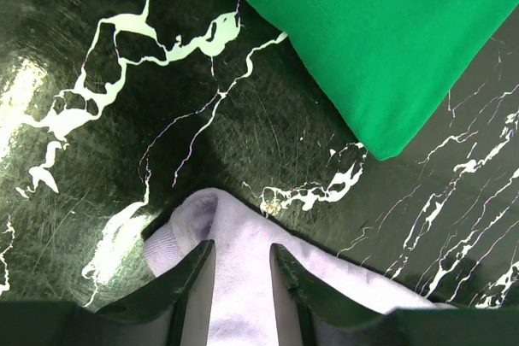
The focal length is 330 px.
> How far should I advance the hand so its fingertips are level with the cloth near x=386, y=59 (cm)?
5.7 cm.
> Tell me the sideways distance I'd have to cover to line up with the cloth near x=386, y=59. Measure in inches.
Right by 2.4 in.
